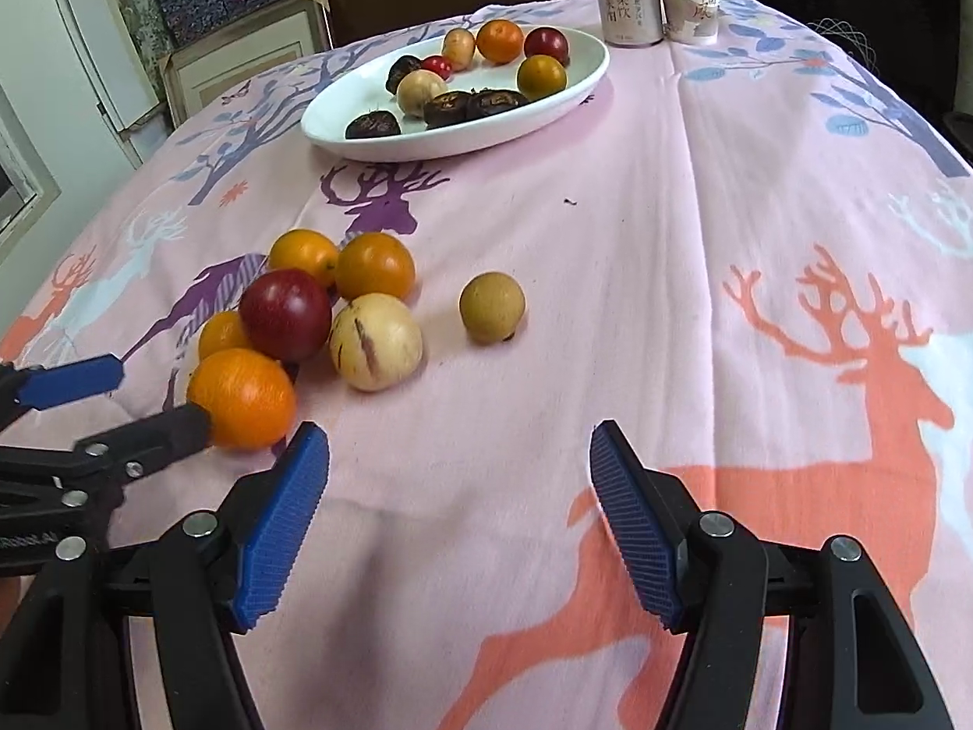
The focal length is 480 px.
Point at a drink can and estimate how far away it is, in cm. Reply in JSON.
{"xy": [628, 1], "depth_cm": 37.5}
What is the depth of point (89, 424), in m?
0.227
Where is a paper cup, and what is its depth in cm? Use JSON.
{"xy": [689, 1], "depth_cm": 35.2}
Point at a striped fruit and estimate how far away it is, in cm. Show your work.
Location: (377, 345)
Opposite edges: (331, 360), (419, 324)
Apparent size = √((419 − 331)² + (360 − 324)²) = 95 px
Actual size ≈ 3.8 cm
Distance from the camera = focal length × actual size ÷ apparent size = 480 × 3.8 ÷ 95 = 19.2 cm
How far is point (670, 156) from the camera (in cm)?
26.2
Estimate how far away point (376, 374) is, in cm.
18.5
